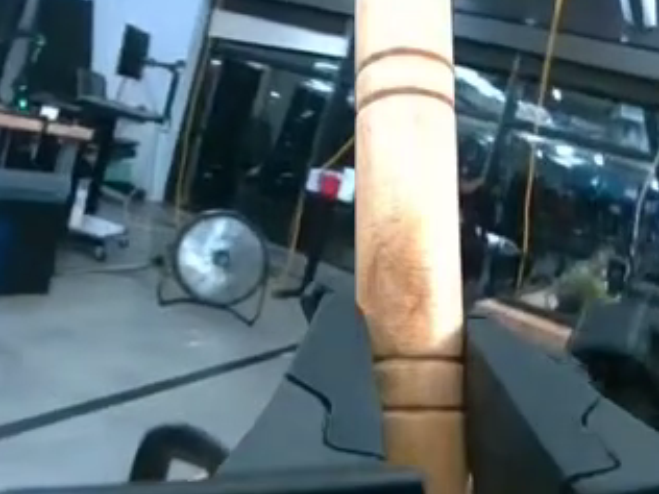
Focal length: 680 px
I'd like the distance from the camera to the light wooden handle @ (x=405, y=161). Report lengths in feet. Format: JSON
Answer: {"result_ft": 0.3}
Along the viewing direction, how far away is point (x=21, y=121) (feet)? Format: JSON
Answer: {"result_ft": 10.9}
Let me know whether point (x=643, y=32) is farther from the camera than 6 ft. Format: JSON
Answer: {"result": true}
What's the distance between the light wooden handle @ (x=405, y=161) and point (x=643, y=32) (feet)? Format: JSON
Answer: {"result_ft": 15.7}
